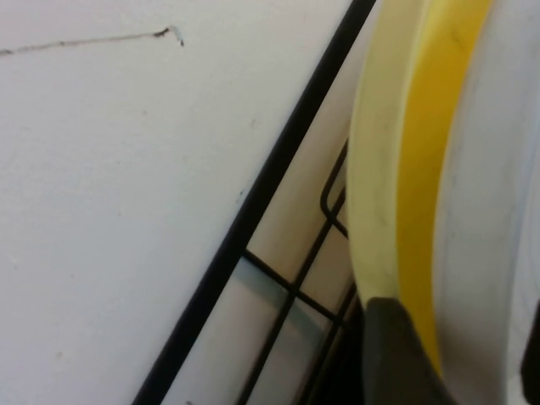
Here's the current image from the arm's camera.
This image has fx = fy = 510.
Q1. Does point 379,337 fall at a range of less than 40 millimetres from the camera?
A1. no

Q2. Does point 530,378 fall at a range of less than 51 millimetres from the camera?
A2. no

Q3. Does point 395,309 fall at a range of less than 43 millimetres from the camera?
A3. no

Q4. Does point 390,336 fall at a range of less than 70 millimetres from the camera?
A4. no

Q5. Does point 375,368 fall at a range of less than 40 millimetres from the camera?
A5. no

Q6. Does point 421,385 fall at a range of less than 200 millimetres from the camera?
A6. yes

